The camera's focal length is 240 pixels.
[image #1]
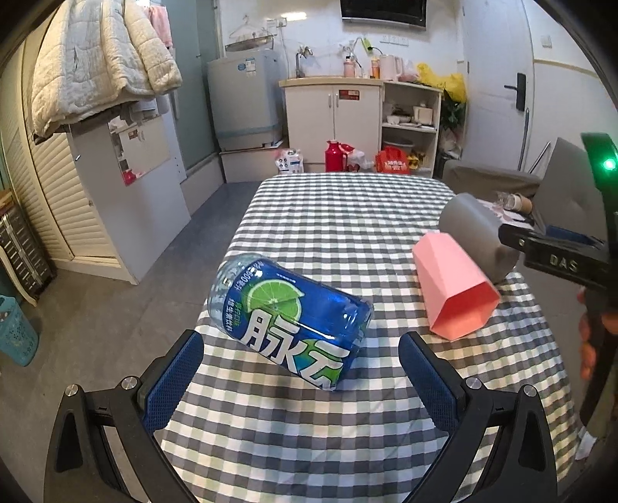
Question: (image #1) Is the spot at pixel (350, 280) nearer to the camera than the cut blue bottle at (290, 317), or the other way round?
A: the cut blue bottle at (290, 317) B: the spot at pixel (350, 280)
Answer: A

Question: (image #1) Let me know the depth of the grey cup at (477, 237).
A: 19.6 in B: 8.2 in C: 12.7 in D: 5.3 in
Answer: B

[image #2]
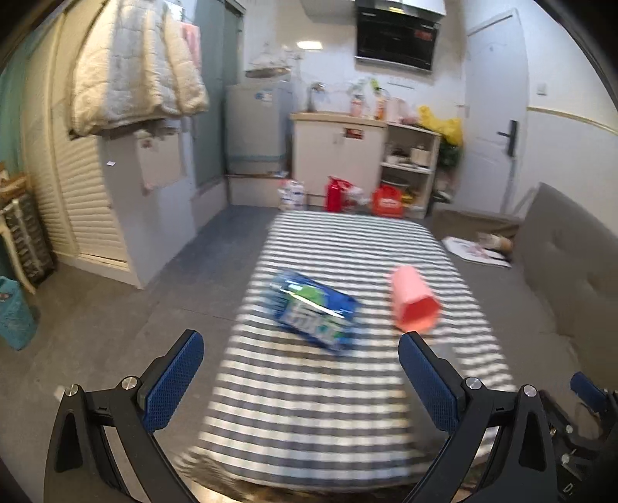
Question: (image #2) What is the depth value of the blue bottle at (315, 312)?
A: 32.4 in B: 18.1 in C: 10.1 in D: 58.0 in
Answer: C

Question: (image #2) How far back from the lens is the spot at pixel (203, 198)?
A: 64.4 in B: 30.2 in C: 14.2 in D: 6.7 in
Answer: A

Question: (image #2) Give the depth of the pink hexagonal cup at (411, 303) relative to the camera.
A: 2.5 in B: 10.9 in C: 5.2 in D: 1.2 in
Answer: B

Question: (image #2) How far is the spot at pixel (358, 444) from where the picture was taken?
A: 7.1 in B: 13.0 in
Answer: A

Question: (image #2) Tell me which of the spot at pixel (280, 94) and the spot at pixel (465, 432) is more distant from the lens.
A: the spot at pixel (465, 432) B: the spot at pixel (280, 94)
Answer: B

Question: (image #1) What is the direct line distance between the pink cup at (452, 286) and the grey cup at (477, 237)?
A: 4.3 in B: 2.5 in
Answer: A

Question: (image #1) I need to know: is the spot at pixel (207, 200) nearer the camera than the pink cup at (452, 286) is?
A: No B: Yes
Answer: A

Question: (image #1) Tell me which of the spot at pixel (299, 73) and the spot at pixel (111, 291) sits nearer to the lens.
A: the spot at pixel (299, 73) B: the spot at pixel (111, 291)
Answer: B

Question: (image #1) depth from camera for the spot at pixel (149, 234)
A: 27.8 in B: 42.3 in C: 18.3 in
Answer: B

